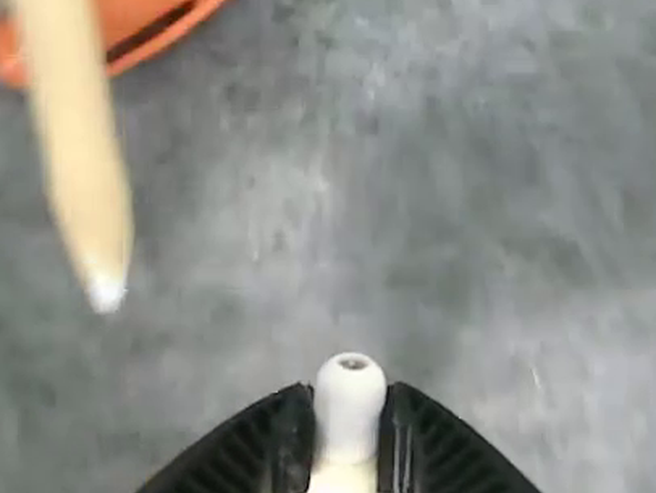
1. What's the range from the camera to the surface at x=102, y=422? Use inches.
6.2 in
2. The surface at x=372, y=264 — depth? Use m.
0.141 m
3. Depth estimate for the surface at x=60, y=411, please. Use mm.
159 mm
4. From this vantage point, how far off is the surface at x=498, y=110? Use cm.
13.0 cm
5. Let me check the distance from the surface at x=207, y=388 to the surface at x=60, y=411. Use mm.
32 mm
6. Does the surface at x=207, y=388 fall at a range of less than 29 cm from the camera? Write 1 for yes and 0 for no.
1
